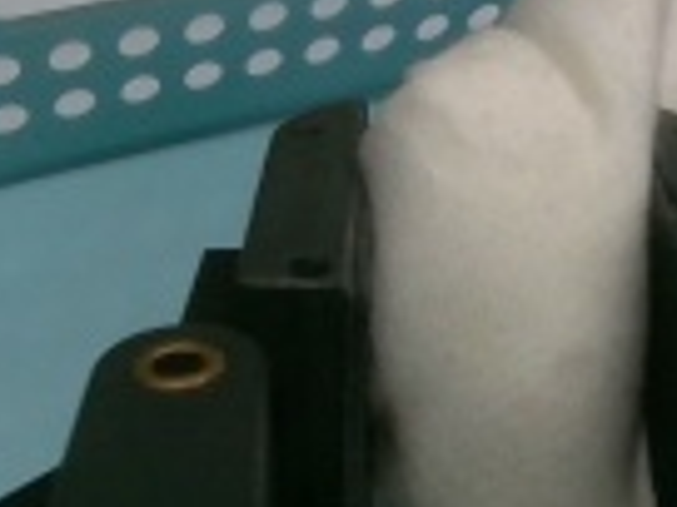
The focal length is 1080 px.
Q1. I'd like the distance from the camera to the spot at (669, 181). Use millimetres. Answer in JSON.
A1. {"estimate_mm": 89}

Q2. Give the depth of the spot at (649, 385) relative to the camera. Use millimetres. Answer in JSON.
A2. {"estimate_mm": 89}

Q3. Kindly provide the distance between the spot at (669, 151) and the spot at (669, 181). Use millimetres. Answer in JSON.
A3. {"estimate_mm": 6}

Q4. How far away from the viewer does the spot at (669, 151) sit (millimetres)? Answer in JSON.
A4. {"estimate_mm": 94}

